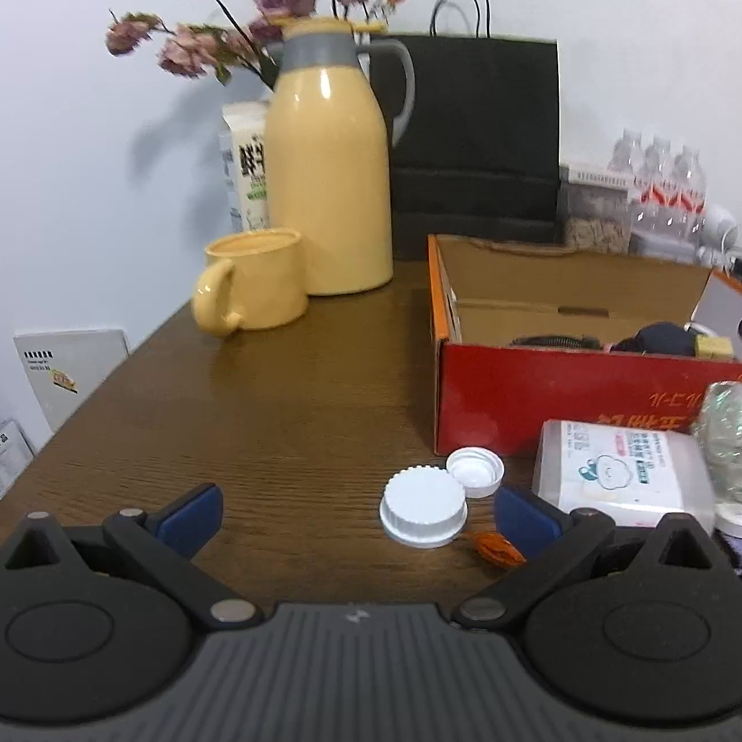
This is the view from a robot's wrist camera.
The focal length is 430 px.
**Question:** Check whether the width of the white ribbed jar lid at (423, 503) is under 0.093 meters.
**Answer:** Yes.

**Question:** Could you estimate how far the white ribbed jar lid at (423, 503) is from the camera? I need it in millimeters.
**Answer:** 184 millimeters.

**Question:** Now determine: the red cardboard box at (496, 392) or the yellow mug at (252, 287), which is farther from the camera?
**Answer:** The yellow mug.

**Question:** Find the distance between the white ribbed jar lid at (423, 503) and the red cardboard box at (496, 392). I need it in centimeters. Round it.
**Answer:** 6 centimeters.

